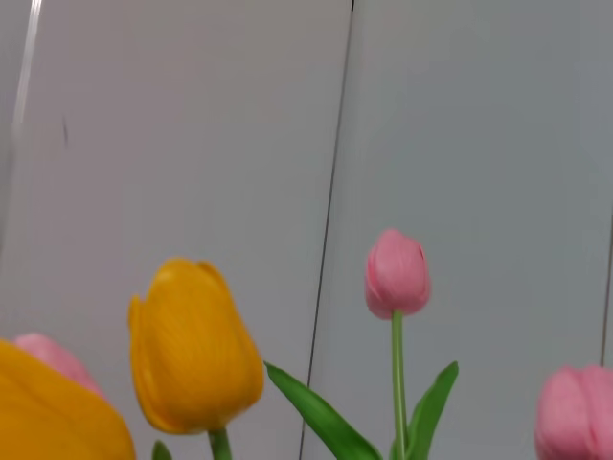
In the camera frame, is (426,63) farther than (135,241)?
Yes

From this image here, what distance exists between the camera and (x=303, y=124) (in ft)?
2.55

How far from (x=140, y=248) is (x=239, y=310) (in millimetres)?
145

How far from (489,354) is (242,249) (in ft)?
1.09

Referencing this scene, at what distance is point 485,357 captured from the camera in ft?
2.45

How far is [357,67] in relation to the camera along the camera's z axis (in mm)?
819

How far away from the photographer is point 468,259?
0.77m

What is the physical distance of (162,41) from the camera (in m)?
0.68

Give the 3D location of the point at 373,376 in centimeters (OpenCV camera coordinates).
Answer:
(10.7, 19.7, 77.5)

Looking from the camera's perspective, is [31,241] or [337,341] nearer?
[31,241]

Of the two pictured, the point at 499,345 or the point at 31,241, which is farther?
the point at 499,345

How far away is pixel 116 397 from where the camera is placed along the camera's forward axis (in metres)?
0.65

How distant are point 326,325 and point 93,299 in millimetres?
306

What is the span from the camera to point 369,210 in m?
0.80

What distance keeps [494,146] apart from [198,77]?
0.39 meters

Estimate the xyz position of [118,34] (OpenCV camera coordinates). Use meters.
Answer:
(-0.189, -0.209, 0.658)

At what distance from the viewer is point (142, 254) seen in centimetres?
66.8

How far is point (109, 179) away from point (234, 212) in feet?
0.50

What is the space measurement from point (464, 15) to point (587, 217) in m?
0.31

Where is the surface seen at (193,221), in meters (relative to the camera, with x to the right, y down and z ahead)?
(-0.114, -0.003, 0.700)

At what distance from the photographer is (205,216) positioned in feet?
2.32
